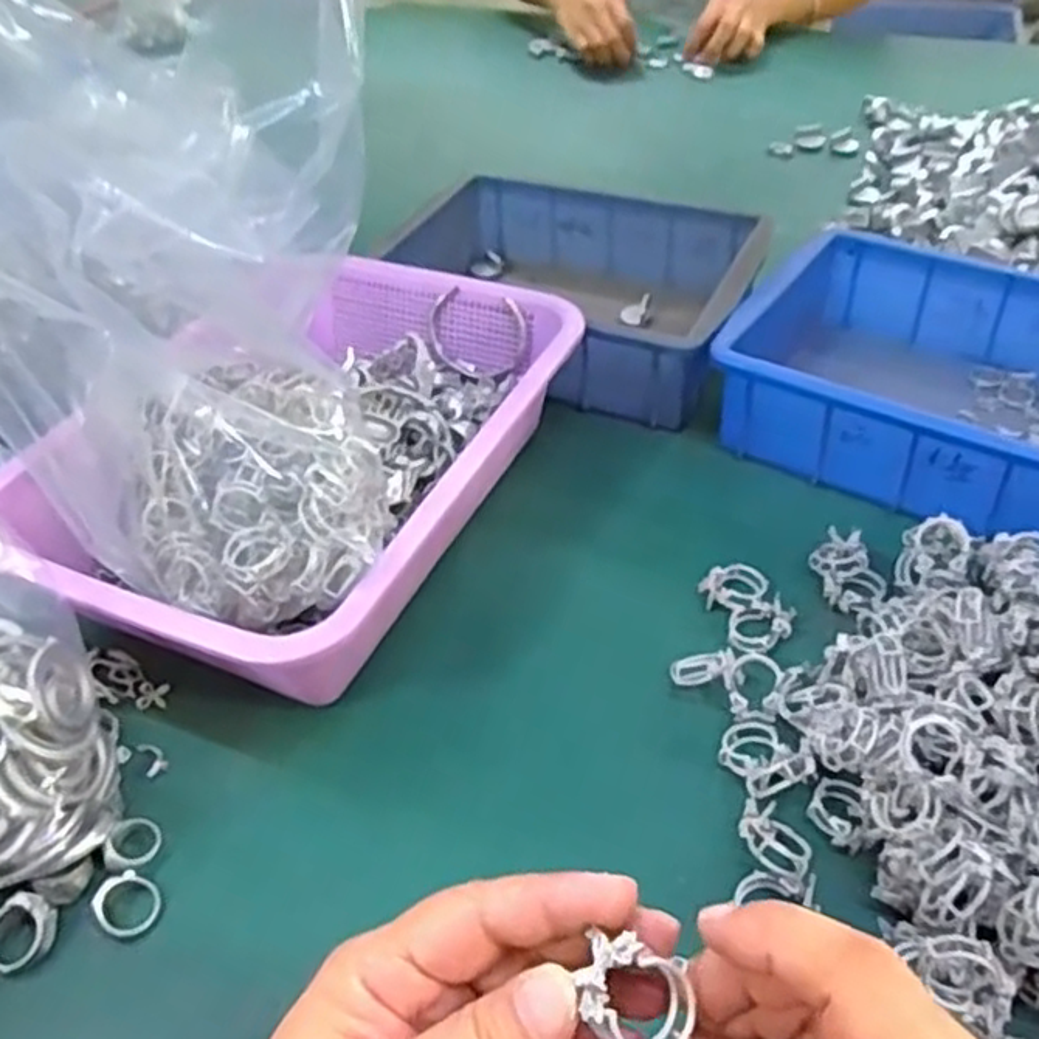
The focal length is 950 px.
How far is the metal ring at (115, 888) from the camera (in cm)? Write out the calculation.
Edges: (90, 905), (163, 905)
True size ≈ 2.9 cm
Size in pixels = 163 - 90 = 73 px
Distance = focal length × true size / size in pixels = 950 × 2.9 / 73 = 37.7 cm
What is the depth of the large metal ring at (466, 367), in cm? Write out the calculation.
Edges: (428, 334), (531, 334)
True size ≈ 6.4 cm
Size in pixels = 531 - 428 = 103 px
Distance = focal length × true size / size in pixels = 950 × 6.4 / 103 = 59.0 cm
